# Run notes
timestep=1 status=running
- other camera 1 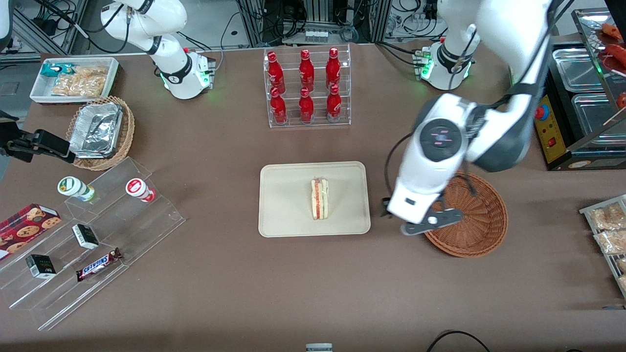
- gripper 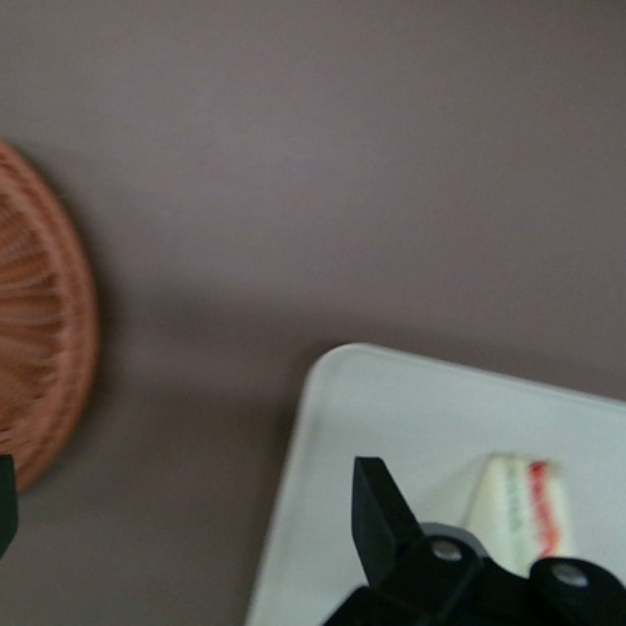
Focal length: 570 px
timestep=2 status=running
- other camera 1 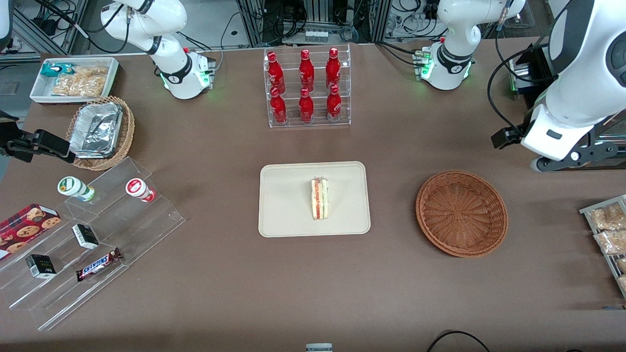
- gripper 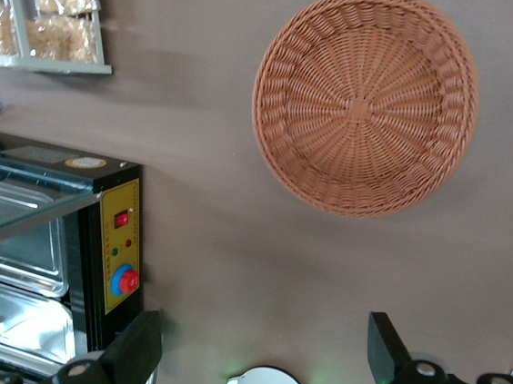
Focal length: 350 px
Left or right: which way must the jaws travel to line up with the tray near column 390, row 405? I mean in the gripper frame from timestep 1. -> right
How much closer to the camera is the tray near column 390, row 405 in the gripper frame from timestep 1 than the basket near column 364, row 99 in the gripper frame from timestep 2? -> 8.0 cm
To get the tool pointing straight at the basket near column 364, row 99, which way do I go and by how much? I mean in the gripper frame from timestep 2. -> 11.4 cm to the right, then 14.3 cm up
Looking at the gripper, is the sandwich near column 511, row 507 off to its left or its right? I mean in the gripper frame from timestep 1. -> right
